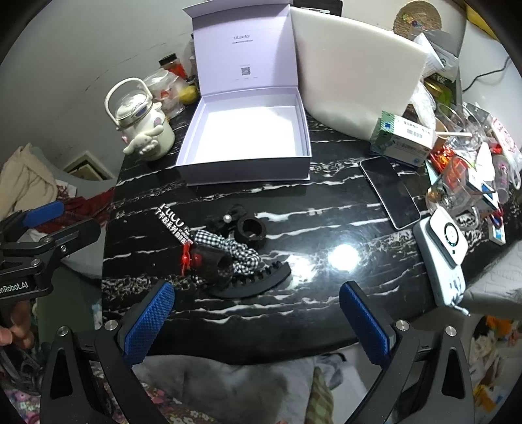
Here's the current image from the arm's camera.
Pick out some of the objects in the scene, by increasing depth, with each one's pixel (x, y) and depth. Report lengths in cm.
1. checkered fabric scrunchie: [246, 260], 25.9 cm
2. green white carton: [402, 140], 27.1 cm
3. black smartphone: [402, 211], 28.2 cm
4. lavender gift box: [248, 123], 40.6 cm
5. yellow lemon: [189, 94], 44.5 cm

